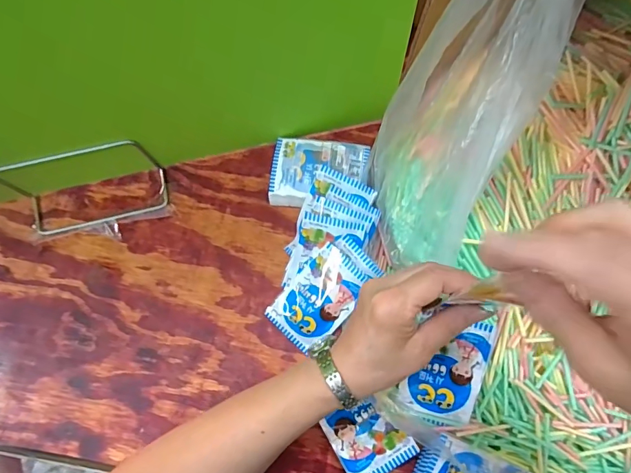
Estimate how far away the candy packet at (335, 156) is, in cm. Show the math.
Edges: (269, 173), (369, 173)
Actual span ≈ 11.0 cm
Span in pixels = 369 − 269 = 100 px
Focal length ≈ 430 px
Distance = focal length × actual span ÷ span in pixels = 430 × 11.0 ÷ 100 = 47.3 cm
